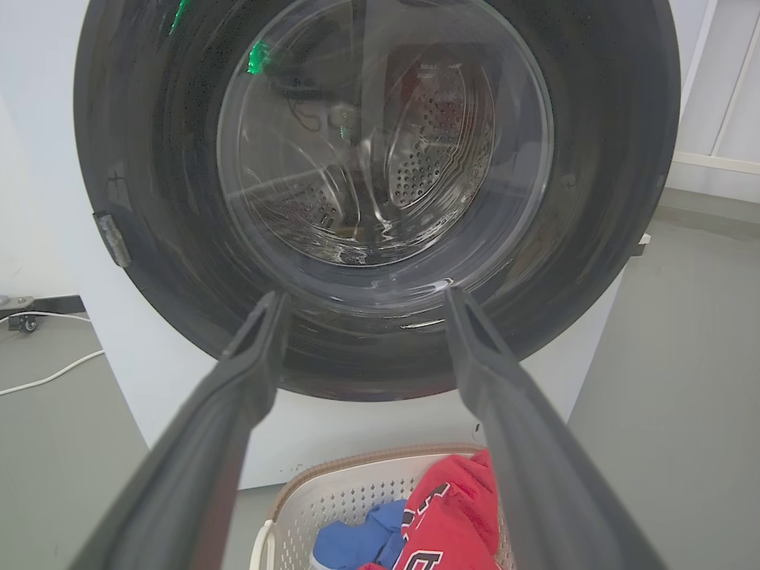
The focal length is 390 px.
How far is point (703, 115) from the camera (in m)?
1.347
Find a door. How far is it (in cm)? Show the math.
Pixel: (150, 158)
Opposite edges: (90, 201), (658, 201)
Size in the image = 658 - 90 = 568 px
Real size: about 48.7 cm
Distance from the camera = focal length * real size / size in the image = 390 * 48.7 / 568 = 33.4 cm
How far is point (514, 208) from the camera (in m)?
0.411
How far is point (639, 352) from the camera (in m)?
0.862
